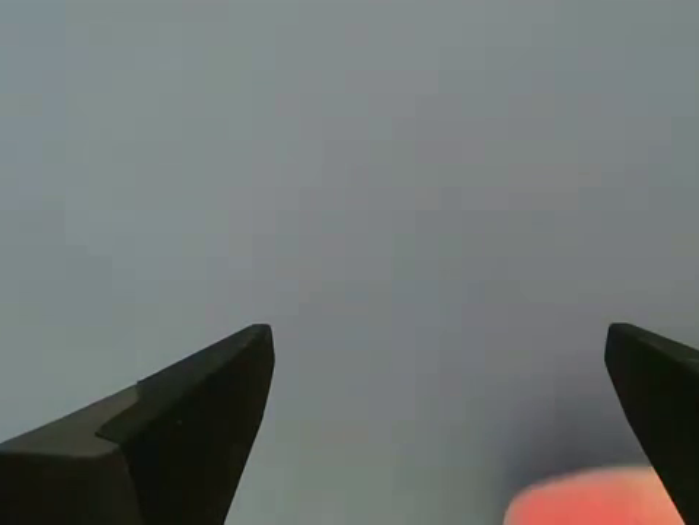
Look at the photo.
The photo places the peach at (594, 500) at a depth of 5.4 in.
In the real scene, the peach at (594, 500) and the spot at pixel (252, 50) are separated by 6.8 in, point to point.
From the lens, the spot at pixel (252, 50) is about 5.7 in away.
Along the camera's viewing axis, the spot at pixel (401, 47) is 5.5 in out.
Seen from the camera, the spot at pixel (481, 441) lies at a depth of 5.5 in.
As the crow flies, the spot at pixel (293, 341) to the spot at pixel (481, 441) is 2.5 in.
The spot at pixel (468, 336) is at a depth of 5.5 in.
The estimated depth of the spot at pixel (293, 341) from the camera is 5.7 in.
